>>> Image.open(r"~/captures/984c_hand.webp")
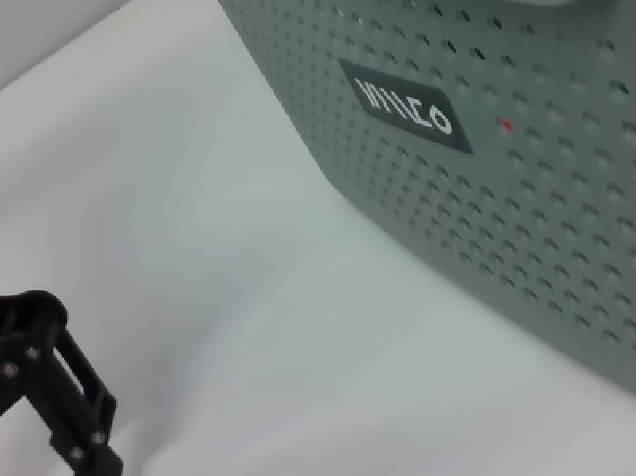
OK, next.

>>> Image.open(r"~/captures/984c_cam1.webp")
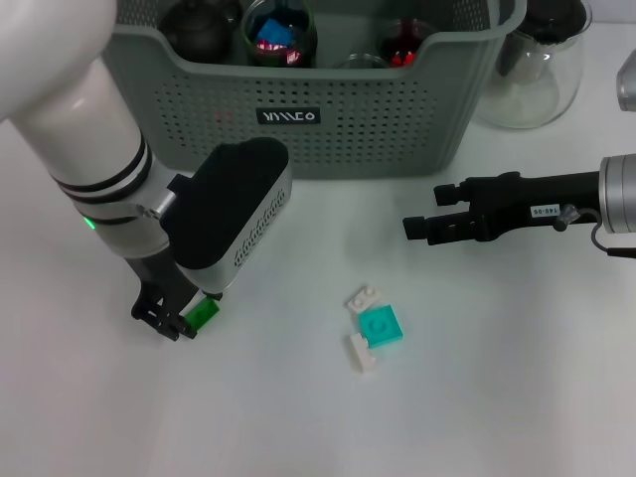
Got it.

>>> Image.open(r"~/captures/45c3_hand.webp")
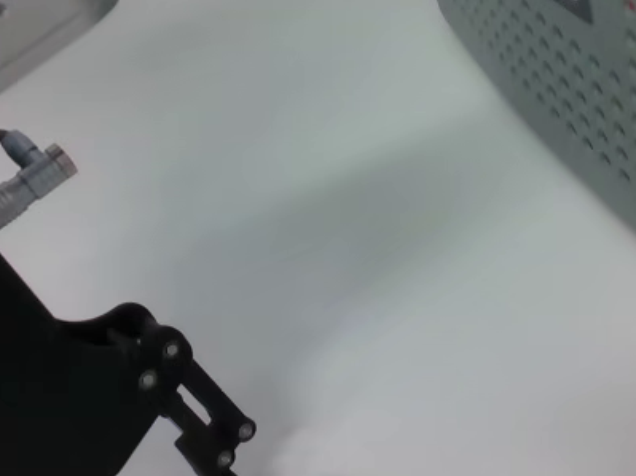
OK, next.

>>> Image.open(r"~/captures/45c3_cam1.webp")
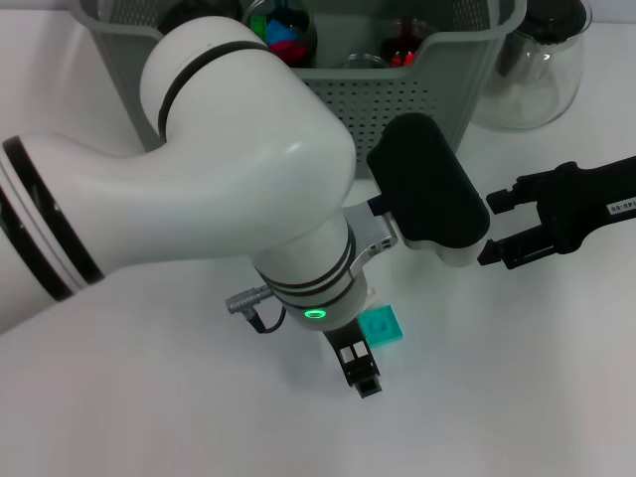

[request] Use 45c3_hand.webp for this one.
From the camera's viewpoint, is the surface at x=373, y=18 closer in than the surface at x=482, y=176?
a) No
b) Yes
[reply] a
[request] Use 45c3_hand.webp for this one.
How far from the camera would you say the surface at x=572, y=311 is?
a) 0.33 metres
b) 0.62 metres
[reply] a
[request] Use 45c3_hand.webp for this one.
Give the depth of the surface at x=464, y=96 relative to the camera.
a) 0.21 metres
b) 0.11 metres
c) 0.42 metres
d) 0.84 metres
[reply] c
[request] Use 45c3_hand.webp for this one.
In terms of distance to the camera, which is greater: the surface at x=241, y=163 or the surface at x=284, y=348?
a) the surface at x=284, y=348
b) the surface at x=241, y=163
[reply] b
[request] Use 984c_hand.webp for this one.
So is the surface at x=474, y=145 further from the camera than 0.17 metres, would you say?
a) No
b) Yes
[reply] b
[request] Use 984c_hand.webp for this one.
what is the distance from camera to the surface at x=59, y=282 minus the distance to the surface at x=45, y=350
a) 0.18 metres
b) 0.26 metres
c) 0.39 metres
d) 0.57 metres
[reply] a
